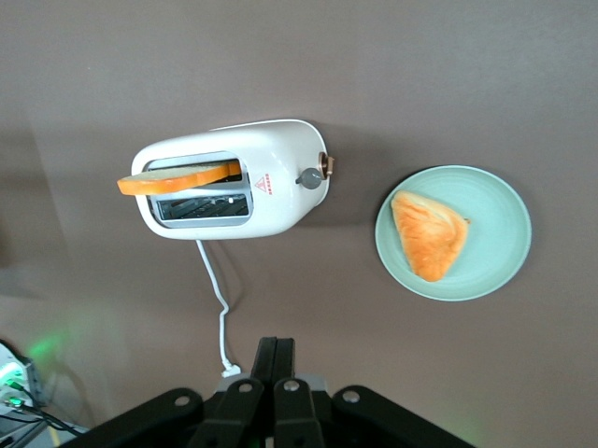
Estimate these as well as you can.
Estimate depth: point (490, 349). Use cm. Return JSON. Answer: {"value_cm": 55.3}
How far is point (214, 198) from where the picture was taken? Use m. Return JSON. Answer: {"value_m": 0.444}
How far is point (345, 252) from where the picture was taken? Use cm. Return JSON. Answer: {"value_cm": 57.7}
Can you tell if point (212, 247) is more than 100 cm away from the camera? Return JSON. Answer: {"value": false}
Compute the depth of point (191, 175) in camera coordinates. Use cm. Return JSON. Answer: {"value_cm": 37.6}
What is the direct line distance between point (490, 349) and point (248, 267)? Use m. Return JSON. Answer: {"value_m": 0.415}
